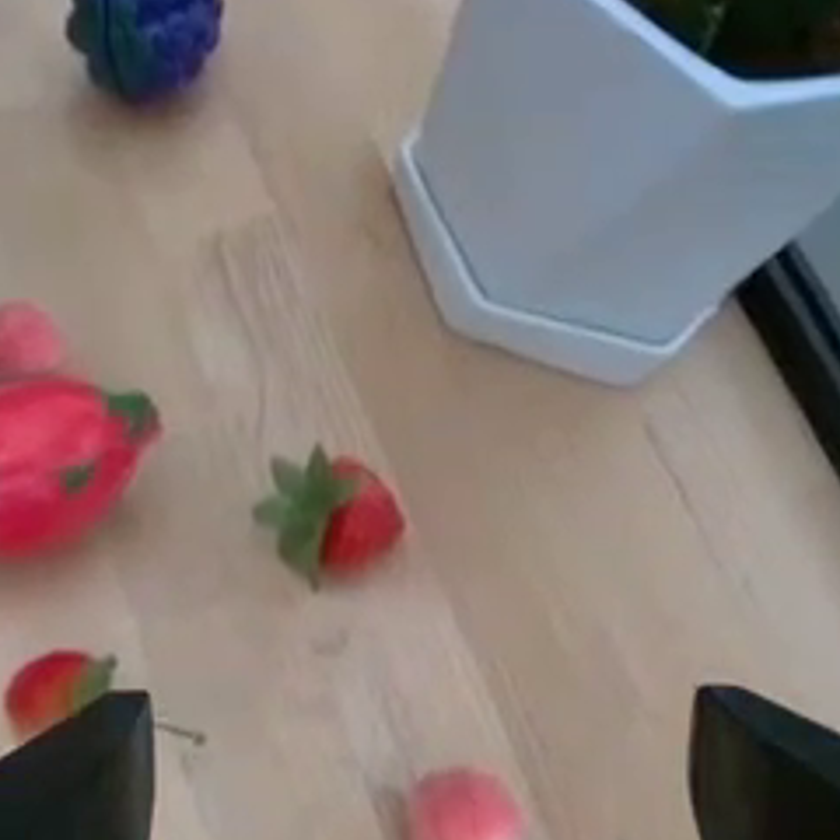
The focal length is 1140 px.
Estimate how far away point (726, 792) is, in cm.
9.7
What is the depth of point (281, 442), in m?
0.362
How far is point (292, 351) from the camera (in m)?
0.377
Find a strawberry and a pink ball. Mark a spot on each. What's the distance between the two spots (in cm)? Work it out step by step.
Strawberry: pixel (337, 512), depth ≈ 32.7 cm
Pink ball: pixel (470, 824), depth ≈ 30.3 cm
Offset across the image ≈ 9.1 cm
Depth offset = 32.7 - 30.3 = 2.4 cm
Straight-line distance = √(offset across the image² + depth offset²) = √(9.1² + 2.4²) = 9.4 cm
